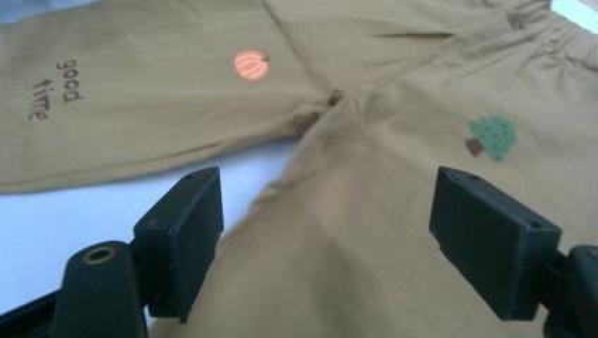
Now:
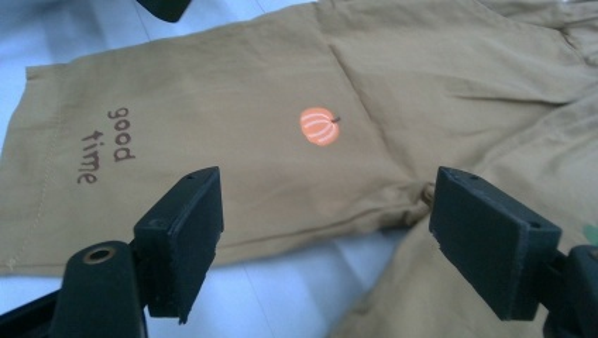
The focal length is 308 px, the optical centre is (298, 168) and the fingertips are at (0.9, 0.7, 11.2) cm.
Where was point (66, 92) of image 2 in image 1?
[14, 46]
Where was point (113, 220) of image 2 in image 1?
[64, 146]
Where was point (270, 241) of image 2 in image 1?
[203, 150]
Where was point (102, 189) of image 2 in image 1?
[53, 123]
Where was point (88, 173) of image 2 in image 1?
[38, 112]
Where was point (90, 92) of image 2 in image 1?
[38, 46]
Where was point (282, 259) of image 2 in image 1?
[214, 162]
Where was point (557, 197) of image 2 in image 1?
[448, 102]
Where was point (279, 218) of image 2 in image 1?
[213, 133]
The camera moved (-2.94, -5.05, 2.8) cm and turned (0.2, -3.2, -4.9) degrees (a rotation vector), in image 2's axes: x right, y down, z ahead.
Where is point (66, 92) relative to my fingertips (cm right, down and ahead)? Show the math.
In image 1: (14, 46)
Lens distortion: small
With the camera's turn undone = (14, 46) rotated by (-0.2, 3.2, 4.9) degrees = (55, 31)
Disparity in y = 31 − 92 = -61 px
Pixels from centre = 31 − 168 = -137 px
Depth = (focal length × move down − pixels from centre × move ahead) ÷ disparity = (308 × (-5.05) − (-137) × 2.8) ÷ (-61) = (-1555.4 − (-383.6)) ÷ (-61) = -1171.8 ÷ (-61) = 19.2 cm
Right of the camera ≈ -14.6 cm
Down from the camera ≈ -4.9 cm
From the fingertips = (right, down, depth) − fingertips = (-14.6, -4.9, 19.2) − (0.9, 0.7, 11.2) = (-15.5, -5.6, 8.0) cm
Would closing now pinch that exact spot? no
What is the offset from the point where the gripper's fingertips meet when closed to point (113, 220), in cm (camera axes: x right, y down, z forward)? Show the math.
In image 1: (64, 146)
Lens distortion: small
With the camera's turn undone = (64, 146) rotated by (-0.2, 3.2, 4.9) degrees = (93, 130)
Disparity in y = 130 − 220 = -90 px
Pixels from centre = 130 − 168 = -38 px
Depth = (focal length × move down − pixels from centre × move ahead) ÷ disparity = (308 × (-5.05) − (-38) × 2.8) ÷ (-90) = (-1555.4 − (-106.4)) ÷ (-90) = -1449 ÷ (-90) = 16.1 cm
Right of the camera = (x − centre x) × depth ÷ focal length = (113 − 298) × 16.1 ÷ 308 = -9.7 cm
Down from the camera = (y − centre y) × depth ÷ focal length = (220 − 168) × 16.1 ÷ 308 = 2.7 cm
From the fingertips = (right, down, depth) − fingertips = (-9.7, 2.7, 16.1) − (0.9, 0.7, 11.2) = (-10.6, 2.0, 4.9) cm
Would closing now pinch that exact spot? no
